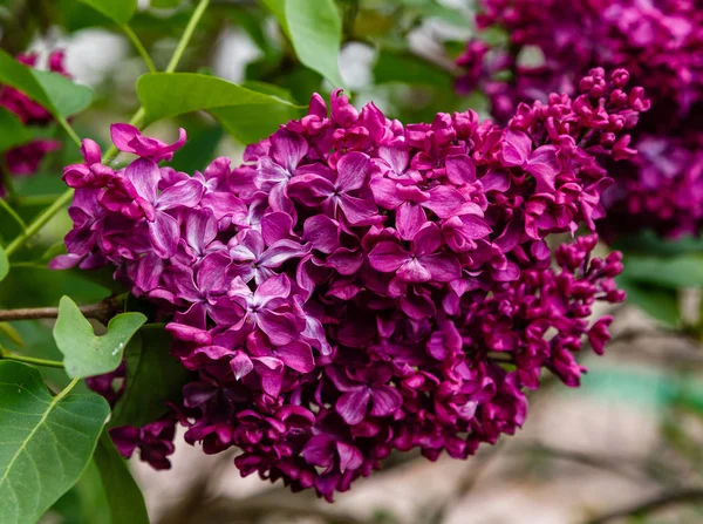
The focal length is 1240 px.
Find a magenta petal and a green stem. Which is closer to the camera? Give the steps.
Magenta petal: at (164, 235), depth ≈ 28.3 cm
Green stem: at (138, 47), depth ≈ 37.5 cm
Depths: 28.3 < 37.5
Answer: magenta petal
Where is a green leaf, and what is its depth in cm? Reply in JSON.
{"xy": [215, 101], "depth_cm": 32.0}
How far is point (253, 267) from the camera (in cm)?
28.3
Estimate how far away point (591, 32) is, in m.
0.426
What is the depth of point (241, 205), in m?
0.293
